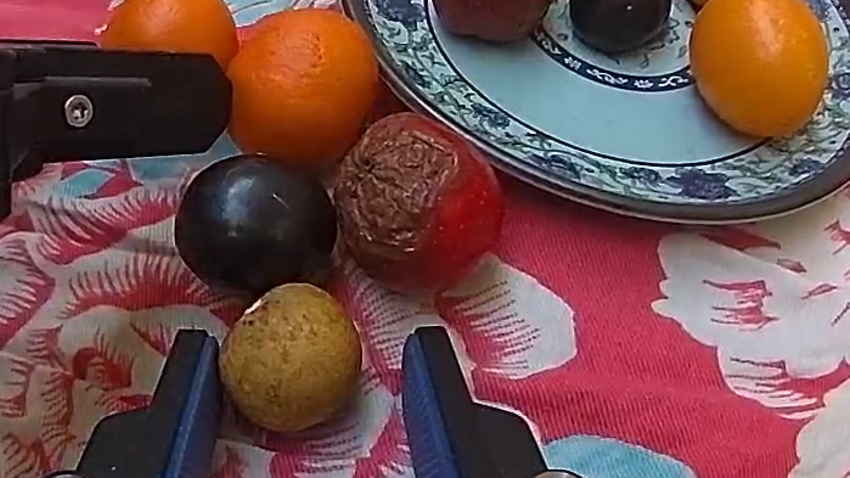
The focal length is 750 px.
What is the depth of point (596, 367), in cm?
12.7
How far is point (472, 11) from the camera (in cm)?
16.8
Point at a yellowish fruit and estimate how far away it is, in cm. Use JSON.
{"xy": [291, 358], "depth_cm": 11.1}
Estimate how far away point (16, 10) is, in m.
0.206
